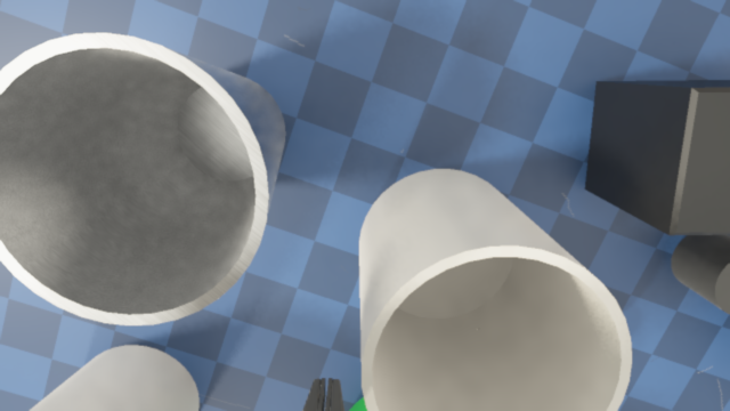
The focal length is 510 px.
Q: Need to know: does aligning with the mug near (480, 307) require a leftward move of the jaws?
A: no
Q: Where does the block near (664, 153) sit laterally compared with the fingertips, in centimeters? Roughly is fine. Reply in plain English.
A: The left/right gap between the gripper fingers and the block near (664, 153) measures 11 cm right.
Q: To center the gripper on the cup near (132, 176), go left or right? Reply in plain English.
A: To grasp the cup near (132, 176), the jaws have to slide left.
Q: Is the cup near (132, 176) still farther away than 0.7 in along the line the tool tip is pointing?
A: yes
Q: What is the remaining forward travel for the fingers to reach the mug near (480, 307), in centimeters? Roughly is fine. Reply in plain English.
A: Measured along the approach axis, the fingertips are short of the mug near (480, 307) by 8 cm.
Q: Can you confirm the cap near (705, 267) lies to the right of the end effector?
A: yes
